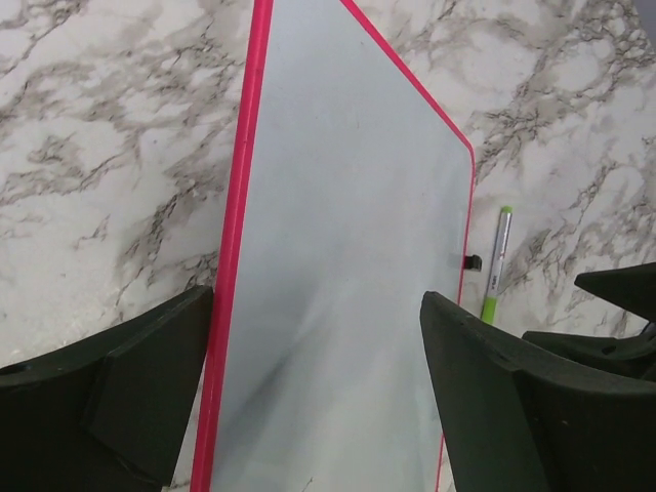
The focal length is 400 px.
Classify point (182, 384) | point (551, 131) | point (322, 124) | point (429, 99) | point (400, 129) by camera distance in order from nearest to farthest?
point (182, 384)
point (322, 124)
point (400, 129)
point (429, 99)
point (551, 131)

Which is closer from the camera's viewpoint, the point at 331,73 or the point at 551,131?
the point at 331,73

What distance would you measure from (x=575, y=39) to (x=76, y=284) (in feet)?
1.92

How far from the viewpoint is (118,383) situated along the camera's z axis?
0.08m

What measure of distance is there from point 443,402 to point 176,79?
30.9 centimetres

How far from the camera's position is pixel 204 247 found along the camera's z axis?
0.33 meters

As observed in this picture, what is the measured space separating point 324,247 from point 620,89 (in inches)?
20.88

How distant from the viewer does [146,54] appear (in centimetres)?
30.8

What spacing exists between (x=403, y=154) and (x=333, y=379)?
0.14 m

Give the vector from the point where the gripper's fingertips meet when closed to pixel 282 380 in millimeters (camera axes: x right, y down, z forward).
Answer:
(-14, 36, 21)

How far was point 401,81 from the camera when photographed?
23.8cm

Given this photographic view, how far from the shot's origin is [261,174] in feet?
0.50

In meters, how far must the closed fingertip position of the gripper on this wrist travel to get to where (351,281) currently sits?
0.06

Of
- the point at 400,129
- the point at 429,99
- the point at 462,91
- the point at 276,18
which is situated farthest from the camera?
the point at 462,91

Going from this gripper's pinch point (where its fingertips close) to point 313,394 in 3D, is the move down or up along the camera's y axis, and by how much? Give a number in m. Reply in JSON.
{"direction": "down", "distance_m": 0.049}

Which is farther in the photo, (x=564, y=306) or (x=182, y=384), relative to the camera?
(x=564, y=306)

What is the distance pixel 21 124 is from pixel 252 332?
0.840 feet

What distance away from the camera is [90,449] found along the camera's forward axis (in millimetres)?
75

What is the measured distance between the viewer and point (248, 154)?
0.480ft

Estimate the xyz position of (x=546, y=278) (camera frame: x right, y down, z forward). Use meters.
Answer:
(0.251, 0.032, 0.463)

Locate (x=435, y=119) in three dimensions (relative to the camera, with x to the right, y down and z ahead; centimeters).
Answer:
(7.4, -9.4, 28.5)

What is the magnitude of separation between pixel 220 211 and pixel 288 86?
7.34 inches

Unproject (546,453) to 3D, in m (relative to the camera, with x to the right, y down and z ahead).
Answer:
(0.034, 0.032, 0.063)

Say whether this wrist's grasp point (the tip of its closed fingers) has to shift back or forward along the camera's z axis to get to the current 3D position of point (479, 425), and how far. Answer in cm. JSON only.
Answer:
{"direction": "back", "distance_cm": 5.9}

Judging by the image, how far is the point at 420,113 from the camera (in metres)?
0.26

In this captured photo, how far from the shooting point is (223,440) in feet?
0.48

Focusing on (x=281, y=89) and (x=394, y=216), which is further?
(x=394, y=216)
